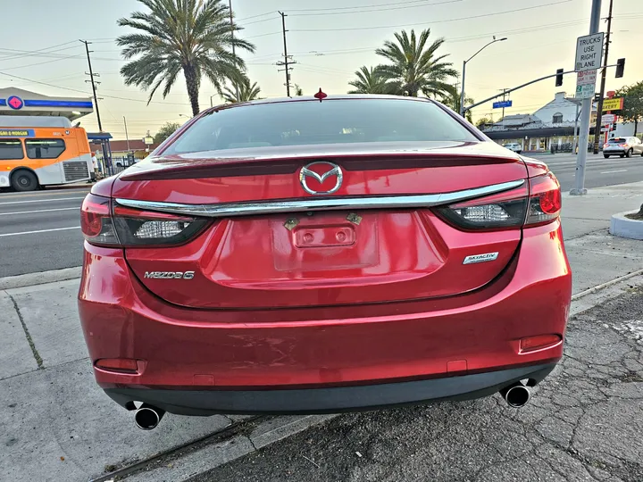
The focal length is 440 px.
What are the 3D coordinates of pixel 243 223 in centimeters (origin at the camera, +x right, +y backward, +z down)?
(-27, -151, -6)

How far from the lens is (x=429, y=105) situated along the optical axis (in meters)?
2.78

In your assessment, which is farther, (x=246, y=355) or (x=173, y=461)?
(x=173, y=461)

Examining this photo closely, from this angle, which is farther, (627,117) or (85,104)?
(627,117)

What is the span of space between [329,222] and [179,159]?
714 millimetres

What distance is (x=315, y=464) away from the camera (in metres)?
1.97

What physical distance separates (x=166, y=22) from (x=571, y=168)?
20.8 m

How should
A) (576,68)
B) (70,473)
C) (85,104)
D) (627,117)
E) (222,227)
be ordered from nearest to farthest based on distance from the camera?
(222,227) → (70,473) → (576,68) → (85,104) → (627,117)

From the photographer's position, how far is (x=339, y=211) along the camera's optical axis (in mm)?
1498

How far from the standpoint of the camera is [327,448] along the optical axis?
6.81ft

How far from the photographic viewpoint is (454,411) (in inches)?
91.6

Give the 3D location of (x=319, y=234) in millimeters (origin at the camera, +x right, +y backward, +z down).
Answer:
(-8, -1499, -23)

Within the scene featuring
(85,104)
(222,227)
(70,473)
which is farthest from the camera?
(85,104)

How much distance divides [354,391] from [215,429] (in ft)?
3.30

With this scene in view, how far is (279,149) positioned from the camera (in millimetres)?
1739

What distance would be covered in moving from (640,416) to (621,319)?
1430 mm

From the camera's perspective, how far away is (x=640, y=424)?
2.17 m

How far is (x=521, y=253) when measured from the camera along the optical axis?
1.59m

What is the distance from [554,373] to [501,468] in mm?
990

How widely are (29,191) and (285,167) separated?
78.3 ft

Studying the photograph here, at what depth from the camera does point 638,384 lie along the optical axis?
2.53m

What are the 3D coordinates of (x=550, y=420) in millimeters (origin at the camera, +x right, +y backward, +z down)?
(1158, -2225, 909)
